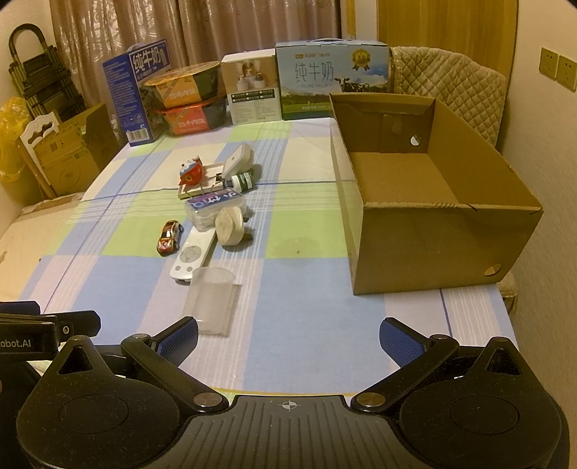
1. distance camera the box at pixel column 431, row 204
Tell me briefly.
Estimated at 8.4 in.
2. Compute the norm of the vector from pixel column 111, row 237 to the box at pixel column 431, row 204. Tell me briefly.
Close to 19.2 in.
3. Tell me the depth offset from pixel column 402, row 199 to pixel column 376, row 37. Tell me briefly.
By about 8.5 in.
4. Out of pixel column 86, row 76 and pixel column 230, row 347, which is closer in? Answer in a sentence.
Pixel column 230, row 347 is the nearer one.
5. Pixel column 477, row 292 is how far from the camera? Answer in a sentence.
It's roughly 11.2 in from the lens.
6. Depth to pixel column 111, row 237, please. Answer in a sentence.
It's 16.8 in away.
